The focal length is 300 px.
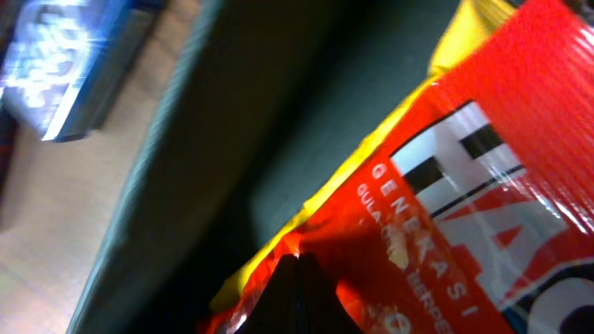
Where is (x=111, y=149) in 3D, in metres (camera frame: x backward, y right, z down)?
(-0.153, -0.093, -0.008)

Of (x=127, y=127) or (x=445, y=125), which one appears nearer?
(x=445, y=125)

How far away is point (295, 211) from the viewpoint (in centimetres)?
13.2

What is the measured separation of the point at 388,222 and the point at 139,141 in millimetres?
124

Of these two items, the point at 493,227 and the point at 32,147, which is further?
the point at 32,147

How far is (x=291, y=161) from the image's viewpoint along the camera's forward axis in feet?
0.410

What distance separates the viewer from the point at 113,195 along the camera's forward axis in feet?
0.531

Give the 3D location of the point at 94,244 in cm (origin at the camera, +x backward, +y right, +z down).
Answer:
(-17.9, -12.0, 4.7)

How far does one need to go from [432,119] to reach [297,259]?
0.052 metres

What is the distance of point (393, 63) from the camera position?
0.104 m

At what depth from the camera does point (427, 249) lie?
2.74 inches

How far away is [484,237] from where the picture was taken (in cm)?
6.4

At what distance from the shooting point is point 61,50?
0.380 feet

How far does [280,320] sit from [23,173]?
0.657 ft

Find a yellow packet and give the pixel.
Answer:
(279,233)

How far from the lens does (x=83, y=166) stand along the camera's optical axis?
163mm

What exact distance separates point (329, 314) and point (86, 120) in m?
0.137

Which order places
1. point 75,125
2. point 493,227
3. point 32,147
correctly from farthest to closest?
point 32,147 → point 75,125 → point 493,227
